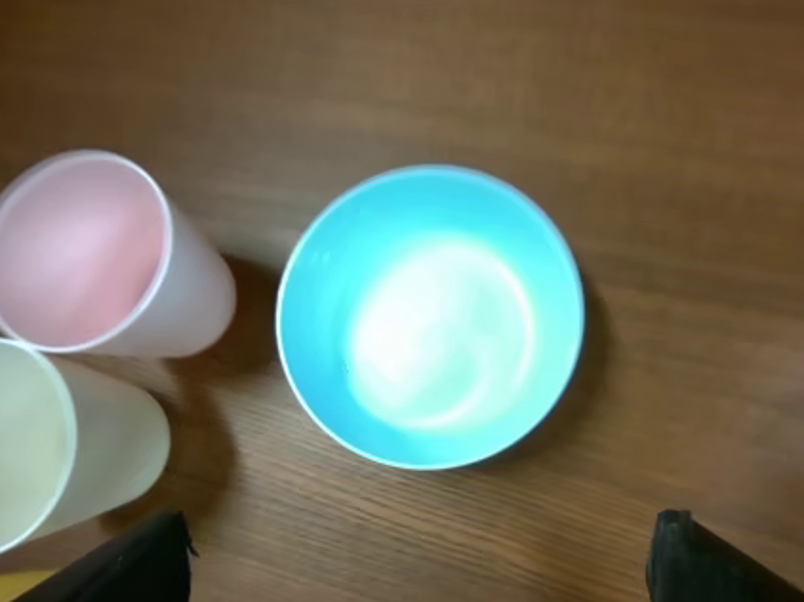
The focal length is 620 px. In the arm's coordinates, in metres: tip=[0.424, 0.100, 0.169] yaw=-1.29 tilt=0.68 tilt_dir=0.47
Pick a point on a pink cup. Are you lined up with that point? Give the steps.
Pink cup: pixel (105, 280)
Going straight down, the gripper lands at: (481, 483)
Offset right in the picture ≈ -0.172 m
Offset up in the picture ≈ 0.089 m
Picture right, in the arm's axes = (cos(yaw), sin(yaw)) = (cos(-1.29), sin(-1.29)) = (0.277, -0.961)
Picture up, in the arm's axes = (-sin(yaw), cos(yaw)) = (0.961, 0.277)
Move = offset right × picture right + offset up × picture up = -0.172 × (0.277, -0.961) + 0.089 × (0.961, 0.277) = (0.038, 0.190) m
Target = tip + move = (0.424, 0.100) + (0.038, 0.190) = (0.462, 0.290) m
Distance to move = √(0.038² + 0.190²) = 0.194 m
Lined up (within 0.02 m)? 0.194 ≥ 0.02, so no
